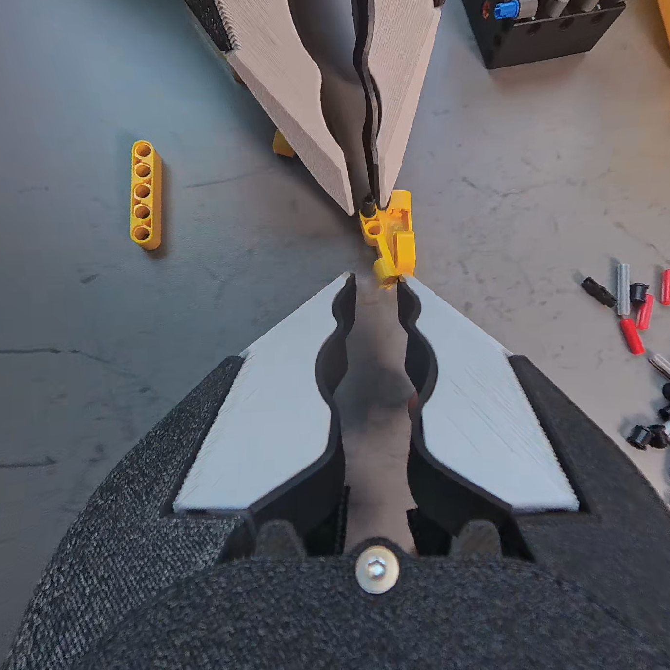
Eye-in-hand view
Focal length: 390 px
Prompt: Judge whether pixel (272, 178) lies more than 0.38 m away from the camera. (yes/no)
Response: No.

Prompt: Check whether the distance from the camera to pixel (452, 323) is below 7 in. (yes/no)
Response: Yes.

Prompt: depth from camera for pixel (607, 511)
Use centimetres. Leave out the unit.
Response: 5.9

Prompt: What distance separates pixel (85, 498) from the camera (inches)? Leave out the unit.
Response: 5.8

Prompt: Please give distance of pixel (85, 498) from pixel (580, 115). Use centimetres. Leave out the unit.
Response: 25.7

